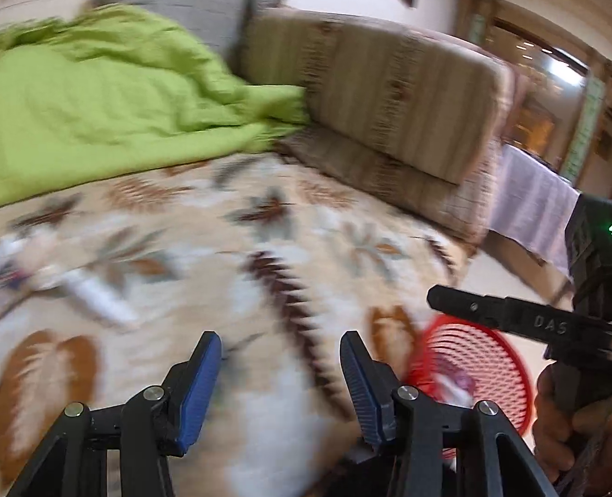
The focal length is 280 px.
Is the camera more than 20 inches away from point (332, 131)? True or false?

True

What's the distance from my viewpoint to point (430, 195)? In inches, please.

Close to 23.7 inches.

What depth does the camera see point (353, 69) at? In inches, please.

Its depth is about 24.6 inches.

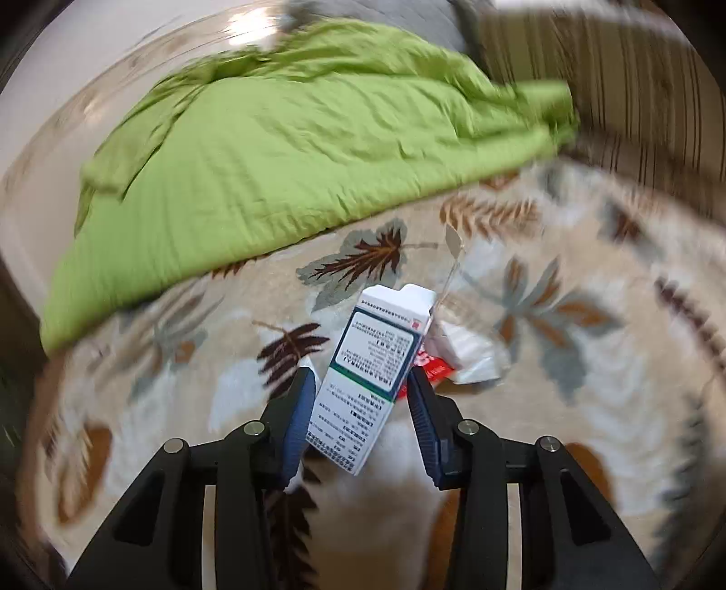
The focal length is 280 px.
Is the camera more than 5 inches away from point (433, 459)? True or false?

False

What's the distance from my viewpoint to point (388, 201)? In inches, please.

Close to 14.8 inches.

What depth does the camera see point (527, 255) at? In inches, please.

Its depth is about 10.0 inches.

